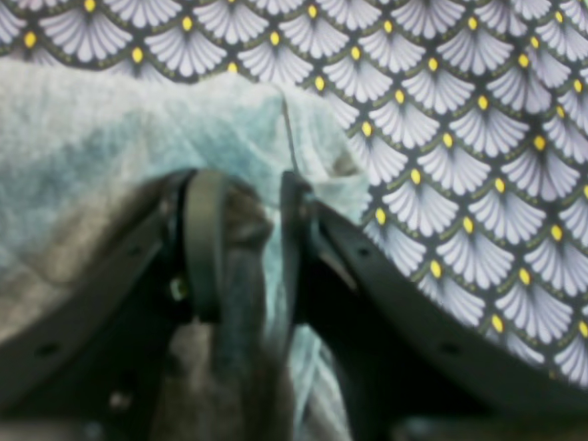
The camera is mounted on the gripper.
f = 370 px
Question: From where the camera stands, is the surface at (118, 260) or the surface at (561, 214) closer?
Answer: The surface at (118, 260)

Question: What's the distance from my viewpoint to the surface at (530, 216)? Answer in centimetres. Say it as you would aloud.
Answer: Seventeen centimetres

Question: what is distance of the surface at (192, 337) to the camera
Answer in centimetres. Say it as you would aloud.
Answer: Ten centimetres

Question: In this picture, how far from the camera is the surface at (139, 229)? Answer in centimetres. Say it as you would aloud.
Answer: Nine centimetres

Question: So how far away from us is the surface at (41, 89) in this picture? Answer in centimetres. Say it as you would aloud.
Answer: Ten centimetres

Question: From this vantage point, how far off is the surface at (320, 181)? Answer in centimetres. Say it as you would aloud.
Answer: Twelve centimetres

